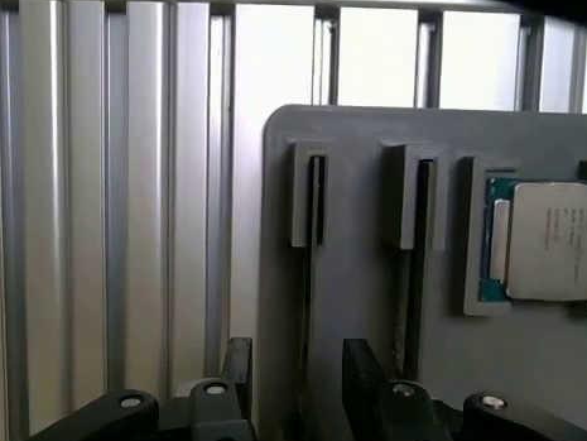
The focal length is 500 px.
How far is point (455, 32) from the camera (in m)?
0.191
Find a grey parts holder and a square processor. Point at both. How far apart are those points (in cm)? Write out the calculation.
Grey parts holder: at (394, 260), depth ≈ 18.9 cm
Square processor: at (554, 235), depth ≈ 17.5 cm
Difference in the image plane ≈ 5.4 cm
Depth difference = 18.9 - 17.5 = 1.4 cm
Straight-line distance = √(difference in the image plane² + depth difference²) = √(5.4² + 1.4²) = 5.6 cm
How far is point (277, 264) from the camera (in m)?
0.191
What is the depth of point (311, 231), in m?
0.163
